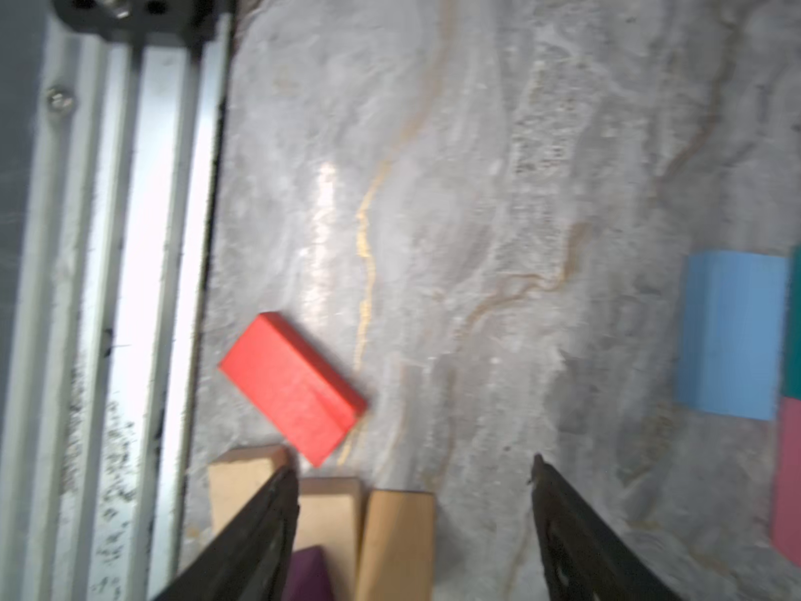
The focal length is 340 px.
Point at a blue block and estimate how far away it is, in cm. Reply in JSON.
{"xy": [729, 332], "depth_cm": 13.2}
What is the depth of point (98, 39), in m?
0.157
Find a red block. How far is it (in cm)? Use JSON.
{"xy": [292, 384], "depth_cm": 14.0}
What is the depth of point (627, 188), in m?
0.148
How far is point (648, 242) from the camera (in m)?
0.148
